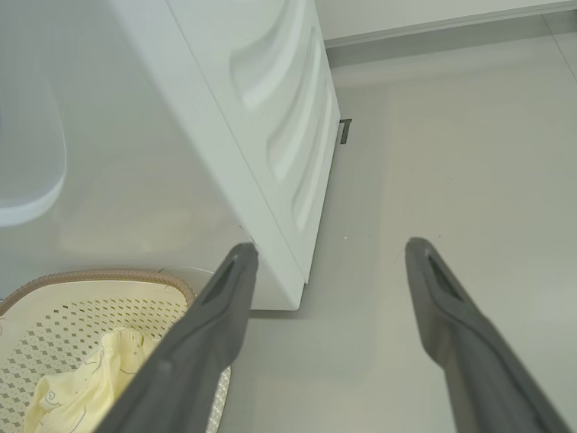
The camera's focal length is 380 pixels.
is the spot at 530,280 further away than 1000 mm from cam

No

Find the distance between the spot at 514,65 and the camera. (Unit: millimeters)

728 mm

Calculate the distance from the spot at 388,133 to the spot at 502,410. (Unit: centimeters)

69.5 cm

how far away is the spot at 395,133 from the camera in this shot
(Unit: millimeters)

702 mm

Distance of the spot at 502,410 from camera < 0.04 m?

No

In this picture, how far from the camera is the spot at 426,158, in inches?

24.9 in

